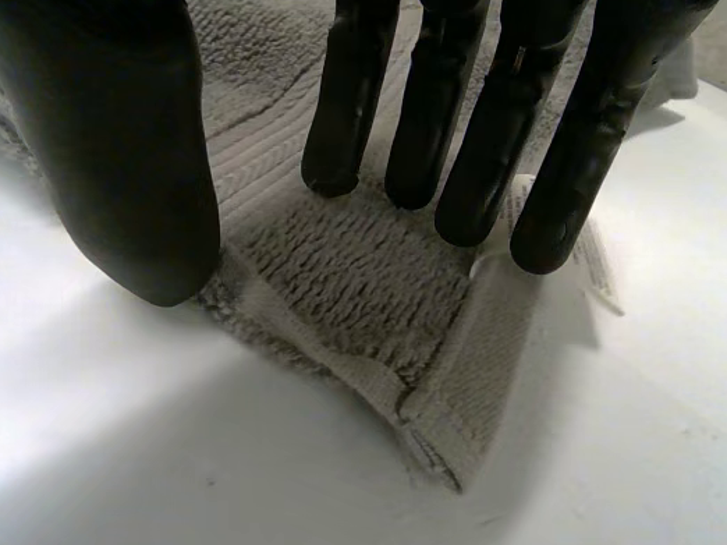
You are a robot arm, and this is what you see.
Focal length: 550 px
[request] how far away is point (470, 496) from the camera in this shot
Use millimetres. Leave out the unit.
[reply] 183
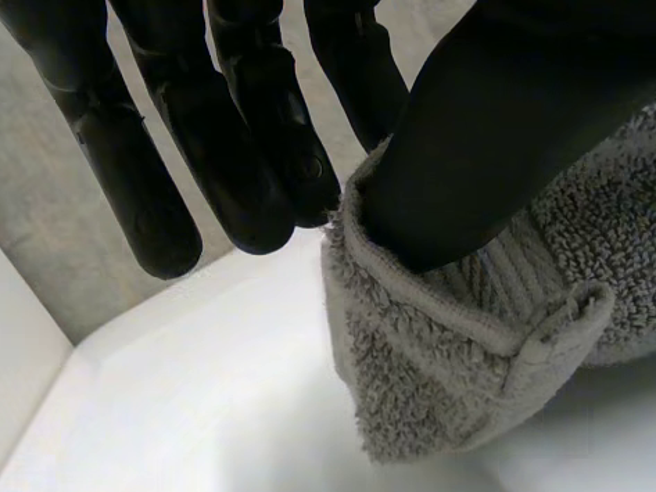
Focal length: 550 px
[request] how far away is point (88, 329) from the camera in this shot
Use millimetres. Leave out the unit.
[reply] 659
